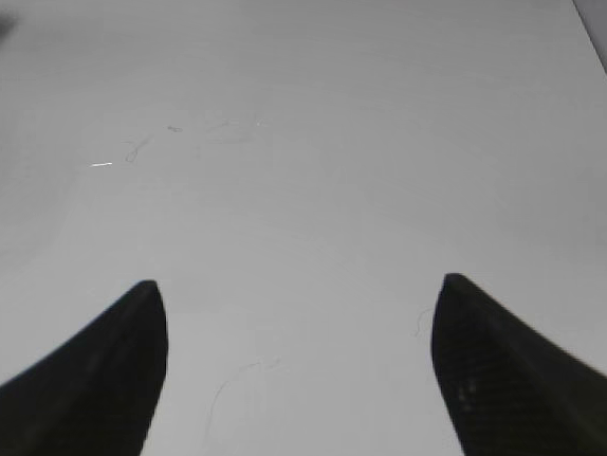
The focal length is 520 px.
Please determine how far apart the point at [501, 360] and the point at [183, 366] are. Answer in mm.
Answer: approximately 262 mm
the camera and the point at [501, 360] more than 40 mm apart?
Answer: yes
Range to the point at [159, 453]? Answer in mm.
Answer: approximately 292 mm
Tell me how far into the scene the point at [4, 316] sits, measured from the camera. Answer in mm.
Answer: approximately 336 mm
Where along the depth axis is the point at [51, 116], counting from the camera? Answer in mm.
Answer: approximately 444 mm
